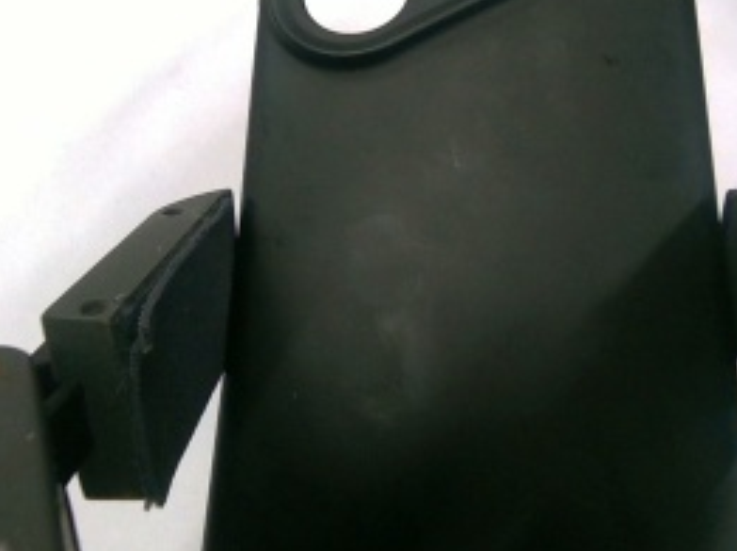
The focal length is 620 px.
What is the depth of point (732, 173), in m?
0.207
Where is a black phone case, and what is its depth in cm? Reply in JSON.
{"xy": [481, 397], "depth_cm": 8.4}
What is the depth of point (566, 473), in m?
0.081
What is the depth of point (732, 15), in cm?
23.2
